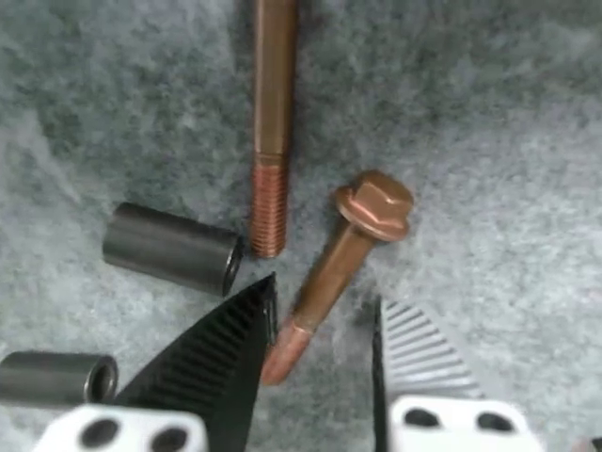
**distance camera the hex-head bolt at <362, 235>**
Around 114 mm.

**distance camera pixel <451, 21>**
Around 97 mm.

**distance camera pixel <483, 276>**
Around 120 mm.

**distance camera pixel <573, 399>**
Around 132 mm.

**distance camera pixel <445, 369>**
Around 90 mm.

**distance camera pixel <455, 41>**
Around 99 mm.

